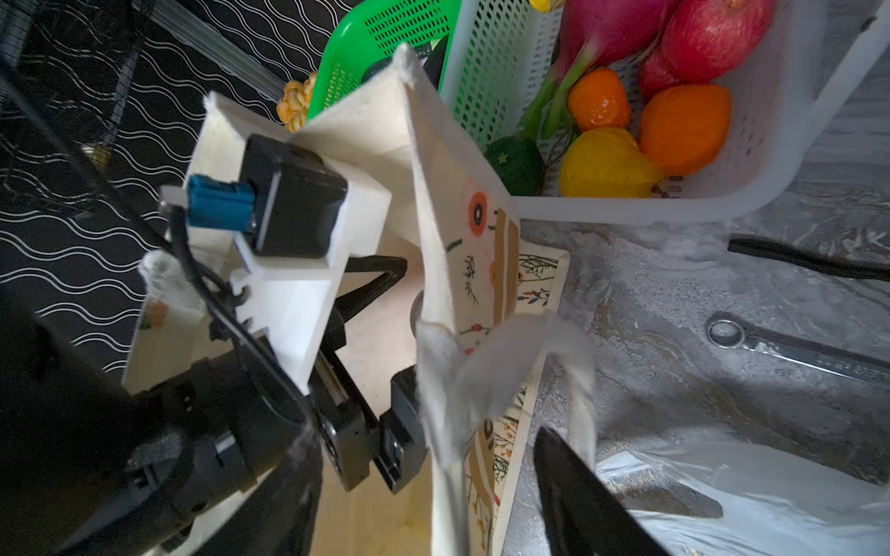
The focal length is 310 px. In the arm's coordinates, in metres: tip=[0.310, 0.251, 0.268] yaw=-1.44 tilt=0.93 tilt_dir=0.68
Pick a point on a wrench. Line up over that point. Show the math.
Wrench: at (730, 332)
Where the gripper would land: (578, 390)
Offset right in the image ≈ 0.117 m
Offset up in the image ≈ 0.044 m
Image right, in the arm's axes = (cos(yaw), sin(yaw)) = (cos(-1.44), sin(-1.44)) = (0.130, -0.991)
Image up, in the arm's axes = (-sin(yaw), cos(yaw)) = (0.991, 0.130)
Move = offset right * image right + offset up * image up = 0.117 * (0.130, -0.991) + 0.044 * (0.991, 0.130) = (0.059, -0.110) m
New position = tip + move = (0.310, 0.251) + (0.059, -0.110) = (0.369, 0.141) m
Length of the move = sqrt(0.059^2 + (-0.110)^2) = 0.125 m
Lined up before moving (within 0.02 m)? 0.125 >= 0.02, so no
